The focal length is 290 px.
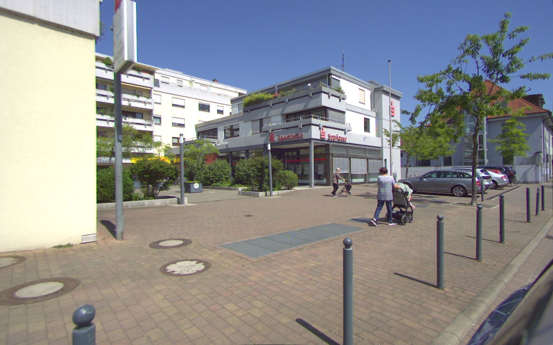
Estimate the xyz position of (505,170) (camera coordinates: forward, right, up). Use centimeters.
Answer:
(2436, 1983, -6)

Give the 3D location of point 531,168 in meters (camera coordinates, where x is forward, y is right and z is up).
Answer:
(28.94, 26.19, 0.10)

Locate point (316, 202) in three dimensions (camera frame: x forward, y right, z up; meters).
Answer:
(12.36, 1.88, -1.40)

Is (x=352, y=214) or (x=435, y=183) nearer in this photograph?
(x=352, y=214)

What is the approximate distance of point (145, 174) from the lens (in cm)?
1247

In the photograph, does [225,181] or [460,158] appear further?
[460,158]

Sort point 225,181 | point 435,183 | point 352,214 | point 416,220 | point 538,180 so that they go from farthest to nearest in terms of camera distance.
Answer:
point 538,180, point 225,181, point 435,183, point 352,214, point 416,220

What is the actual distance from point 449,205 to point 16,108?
13615 millimetres

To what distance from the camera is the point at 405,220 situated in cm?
780

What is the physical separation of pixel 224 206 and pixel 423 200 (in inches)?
359

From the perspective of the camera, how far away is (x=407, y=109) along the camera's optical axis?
13.5m

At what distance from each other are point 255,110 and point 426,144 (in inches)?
600

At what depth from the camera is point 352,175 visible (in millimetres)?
24677

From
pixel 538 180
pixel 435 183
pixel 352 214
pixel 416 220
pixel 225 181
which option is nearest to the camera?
pixel 416 220

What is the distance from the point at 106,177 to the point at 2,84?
22.7ft

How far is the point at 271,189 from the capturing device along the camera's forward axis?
16.2 m

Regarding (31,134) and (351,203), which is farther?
(351,203)

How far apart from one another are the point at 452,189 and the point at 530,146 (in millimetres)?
16513

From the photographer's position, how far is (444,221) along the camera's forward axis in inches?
321

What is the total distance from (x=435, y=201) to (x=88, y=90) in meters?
13.5

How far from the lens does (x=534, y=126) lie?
3088cm

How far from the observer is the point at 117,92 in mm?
5759

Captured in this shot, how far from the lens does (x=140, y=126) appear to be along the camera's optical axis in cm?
3517
